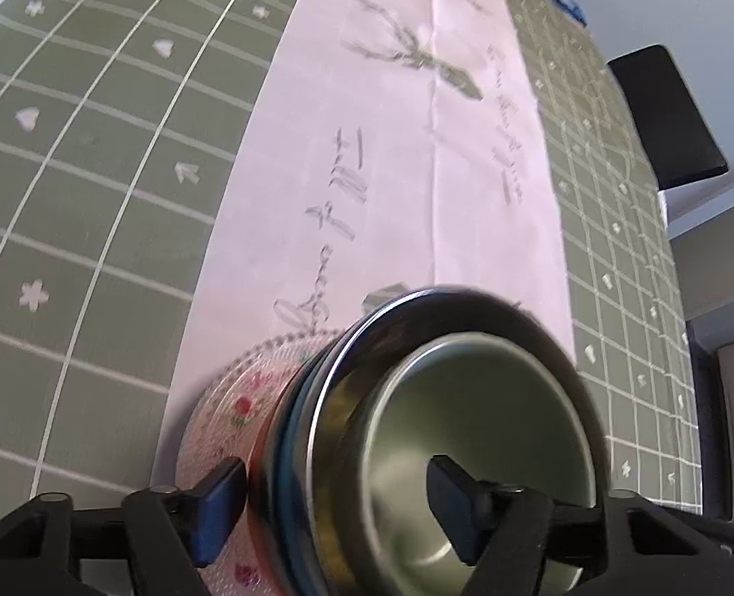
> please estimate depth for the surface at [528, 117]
Measured from the camera, the surface at [528, 117] is 51.9 cm away.
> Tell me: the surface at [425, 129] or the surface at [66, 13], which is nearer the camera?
Between the surface at [425, 129] and the surface at [66, 13], the lens is nearest to the surface at [66, 13].
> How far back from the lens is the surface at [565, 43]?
Measured from the camera, the surface at [565, 43] is 76.4 cm away.
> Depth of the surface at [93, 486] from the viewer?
The camera is separated from the surface at [93, 486] by 17.5 cm.
